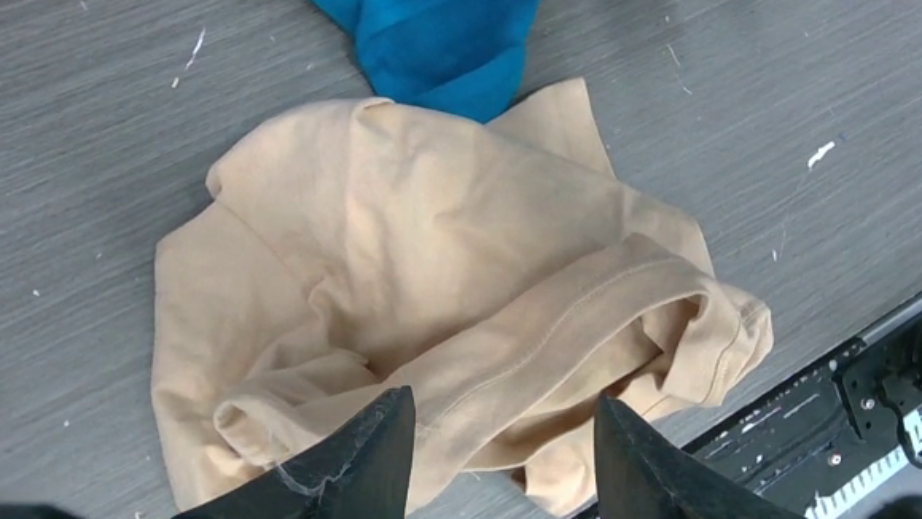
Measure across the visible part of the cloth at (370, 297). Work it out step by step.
Physical size ≈ 32.5 cm
Endpoints: (156, 297), (754, 297)
Size in pixels = 754 - 156 = 598 px
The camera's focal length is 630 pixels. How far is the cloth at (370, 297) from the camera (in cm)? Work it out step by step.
Depth = focal length * physical size / size in pixels = 630 * 32.5 / 598 = 34.2 cm
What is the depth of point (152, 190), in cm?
34.8
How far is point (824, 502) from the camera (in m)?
0.523
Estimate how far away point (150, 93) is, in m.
0.343
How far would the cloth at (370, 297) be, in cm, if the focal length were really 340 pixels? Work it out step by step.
Depth = focal length * physical size / size in pixels = 340 * 32.5 / 598 = 18.5 cm
